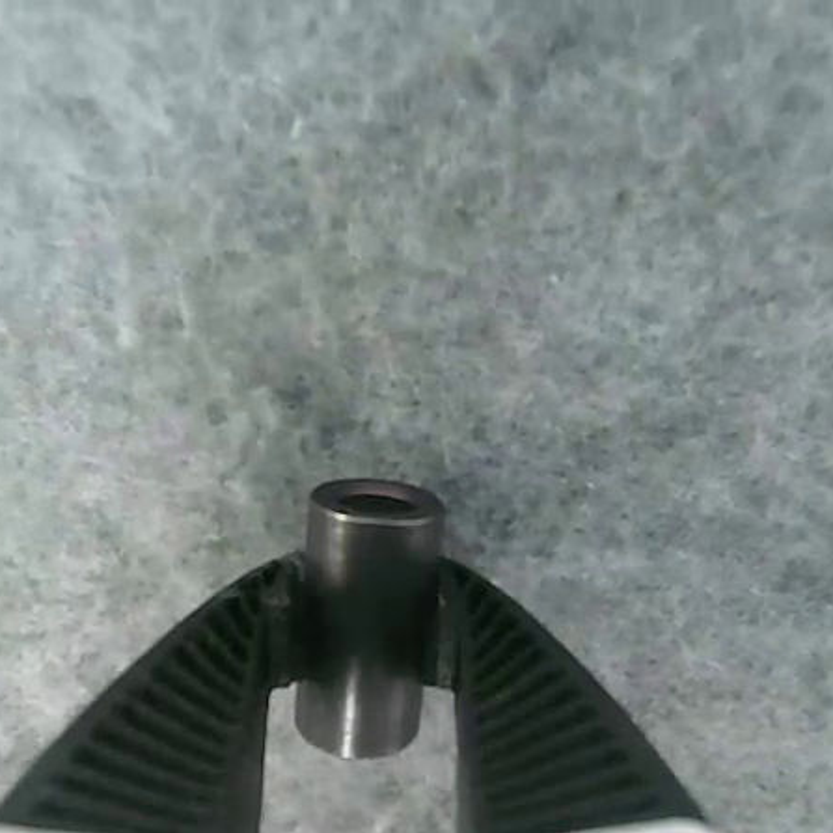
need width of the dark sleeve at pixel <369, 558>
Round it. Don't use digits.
two centimetres
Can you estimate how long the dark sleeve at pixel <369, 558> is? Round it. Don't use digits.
four centimetres
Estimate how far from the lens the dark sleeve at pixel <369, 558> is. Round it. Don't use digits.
eleven centimetres
